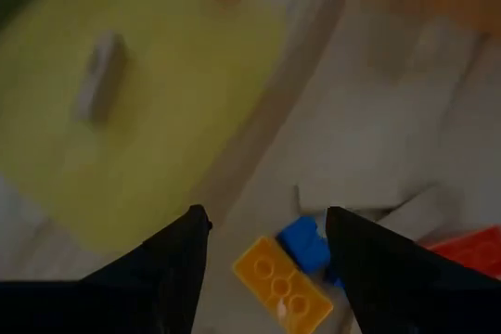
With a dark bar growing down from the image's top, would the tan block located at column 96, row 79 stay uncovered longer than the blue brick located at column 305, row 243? No.
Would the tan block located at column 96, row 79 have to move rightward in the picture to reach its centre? Yes.
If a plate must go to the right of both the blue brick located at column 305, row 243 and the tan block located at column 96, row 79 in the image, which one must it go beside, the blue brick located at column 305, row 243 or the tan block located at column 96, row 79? The blue brick.
